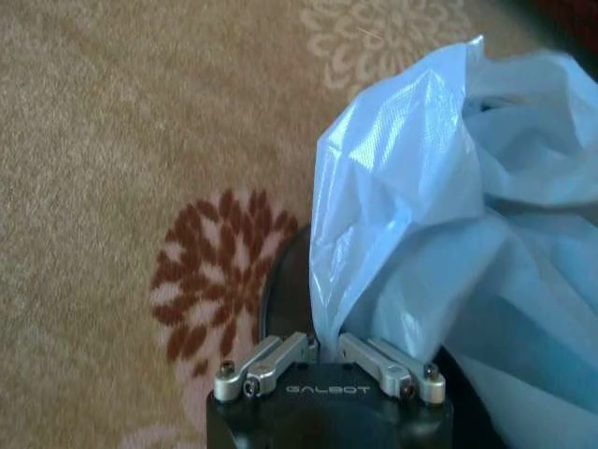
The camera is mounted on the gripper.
The range from the camera to point (238, 281) is 39.2 centimetres.
The estimated depth of point (78, 40) from the camera is 38.9 centimetres.
Of point (170, 372) and point (223, 64), nearest the camera position is point (170, 372).
The Euclidean distance from point (170, 372) to point (78, 40) measures 33.8 centimetres.
The camera is separated from point (80, 65) by 38.3 centimetres.
